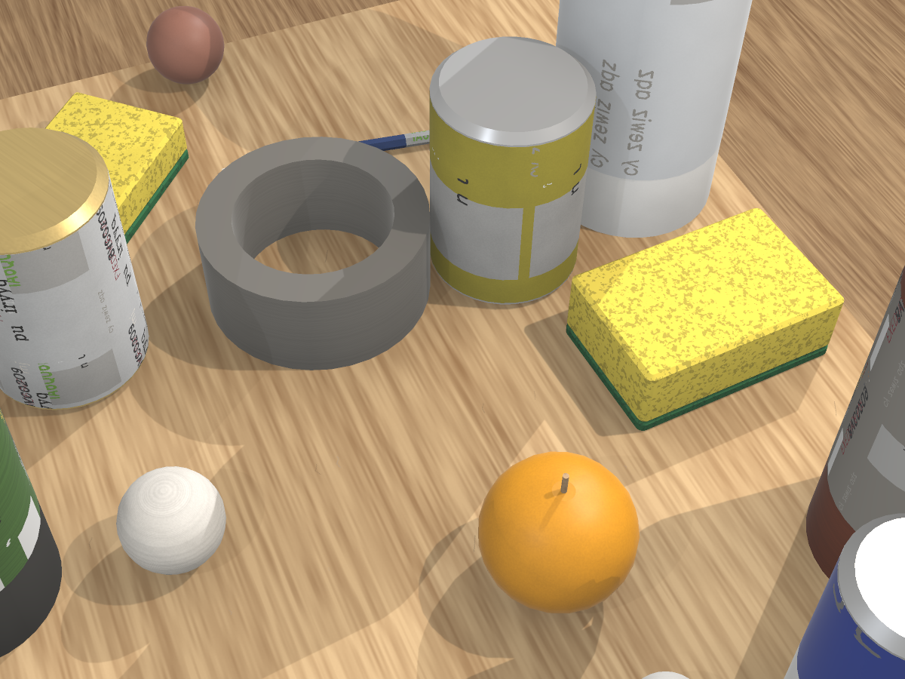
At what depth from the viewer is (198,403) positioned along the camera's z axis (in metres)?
0.606

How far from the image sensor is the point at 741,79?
222.1 cm

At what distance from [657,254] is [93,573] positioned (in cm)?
28.8

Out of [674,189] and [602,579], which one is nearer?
[602,579]

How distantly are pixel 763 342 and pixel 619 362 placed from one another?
65 mm

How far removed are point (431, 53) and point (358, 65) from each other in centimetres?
4.3

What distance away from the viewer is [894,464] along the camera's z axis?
1.577 ft

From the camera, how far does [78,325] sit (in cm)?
56.2

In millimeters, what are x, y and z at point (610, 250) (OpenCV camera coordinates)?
(80, -45, 672)

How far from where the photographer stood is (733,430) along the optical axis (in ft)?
1.968

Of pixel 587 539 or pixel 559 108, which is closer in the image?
pixel 587 539

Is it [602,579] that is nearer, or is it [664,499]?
[602,579]

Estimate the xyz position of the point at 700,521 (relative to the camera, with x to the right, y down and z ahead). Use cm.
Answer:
(10.6, 7.8, 56.8)

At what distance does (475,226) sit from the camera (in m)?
0.606

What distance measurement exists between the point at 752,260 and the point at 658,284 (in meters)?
0.048

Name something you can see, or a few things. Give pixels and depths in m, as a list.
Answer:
- sponge [700, 317]: 0.591 m

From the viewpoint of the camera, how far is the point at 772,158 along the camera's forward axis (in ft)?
6.874

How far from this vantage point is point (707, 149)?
649 millimetres
